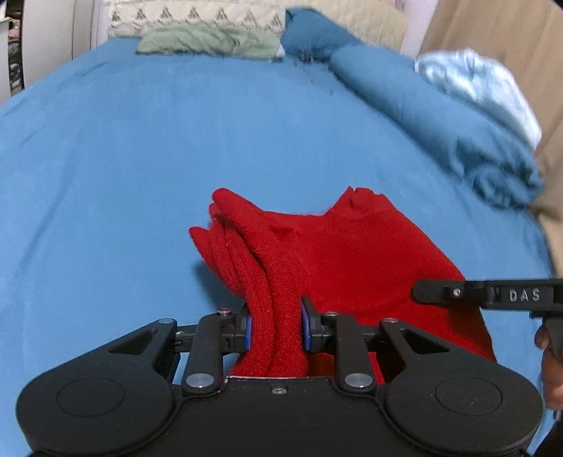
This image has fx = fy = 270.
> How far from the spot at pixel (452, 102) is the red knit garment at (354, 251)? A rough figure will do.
Just about 63 centimetres.
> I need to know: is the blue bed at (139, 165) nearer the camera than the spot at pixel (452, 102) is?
Yes.
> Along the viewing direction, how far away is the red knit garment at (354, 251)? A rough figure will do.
Its depth is about 23 centimetres.
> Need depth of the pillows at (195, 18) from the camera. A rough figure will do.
Estimated at 113 centimetres.
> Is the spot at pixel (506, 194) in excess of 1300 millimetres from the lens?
No.
